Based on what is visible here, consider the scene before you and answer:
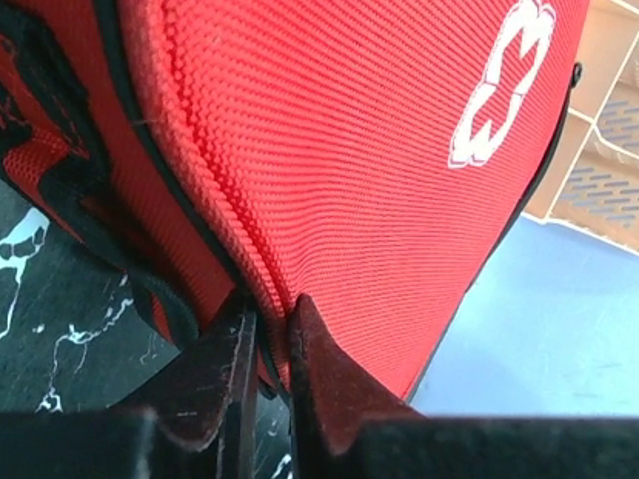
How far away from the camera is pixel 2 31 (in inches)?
3.63

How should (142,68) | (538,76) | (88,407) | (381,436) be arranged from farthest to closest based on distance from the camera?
(88,407), (538,76), (142,68), (381,436)

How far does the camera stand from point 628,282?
791 millimetres

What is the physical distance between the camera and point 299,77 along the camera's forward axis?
0.108 meters

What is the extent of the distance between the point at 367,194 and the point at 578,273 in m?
0.745

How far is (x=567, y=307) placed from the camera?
82.1 centimetres

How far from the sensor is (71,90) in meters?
0.099

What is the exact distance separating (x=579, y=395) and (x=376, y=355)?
714 mm

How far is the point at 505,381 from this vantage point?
0.855 metres

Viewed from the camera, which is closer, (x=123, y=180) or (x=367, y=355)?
(x=123, y=180)

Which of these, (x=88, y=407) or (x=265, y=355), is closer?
(x=265, y=355)

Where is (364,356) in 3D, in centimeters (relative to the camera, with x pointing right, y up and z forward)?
(1.4, -3.7, 19.3)

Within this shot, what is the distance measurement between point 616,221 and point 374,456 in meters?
0.732

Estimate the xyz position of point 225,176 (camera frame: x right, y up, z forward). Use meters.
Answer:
(-0.016, 0.010, 0.099)

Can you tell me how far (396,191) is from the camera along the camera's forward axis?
0.162m

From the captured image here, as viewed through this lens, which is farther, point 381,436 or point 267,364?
point 267,364

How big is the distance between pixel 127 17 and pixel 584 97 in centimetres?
45.4

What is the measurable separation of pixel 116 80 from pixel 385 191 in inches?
3.40

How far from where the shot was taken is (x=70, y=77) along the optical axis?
3.81 inches

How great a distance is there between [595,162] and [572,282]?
19.4 cm

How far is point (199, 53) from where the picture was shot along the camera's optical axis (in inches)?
3.36

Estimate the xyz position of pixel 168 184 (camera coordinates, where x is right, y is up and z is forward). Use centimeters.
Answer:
(-2.5, 0.9, 9.7)

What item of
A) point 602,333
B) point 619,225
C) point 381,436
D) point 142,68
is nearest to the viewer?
point 381,436
